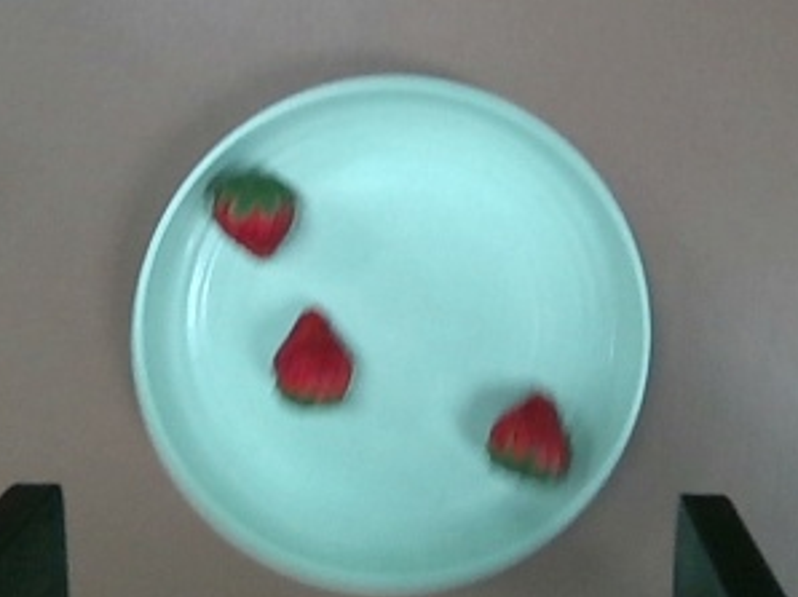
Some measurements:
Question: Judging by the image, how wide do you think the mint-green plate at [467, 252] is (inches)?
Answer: 7.8 inches.

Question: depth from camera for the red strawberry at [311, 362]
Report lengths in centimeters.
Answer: 39.3 centimeters.

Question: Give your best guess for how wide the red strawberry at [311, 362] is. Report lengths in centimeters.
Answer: 2.9 centimeters.

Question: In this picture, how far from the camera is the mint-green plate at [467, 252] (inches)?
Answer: 16.4 inches.

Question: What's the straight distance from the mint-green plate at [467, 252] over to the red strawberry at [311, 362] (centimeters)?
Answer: 7.5 centimeters.

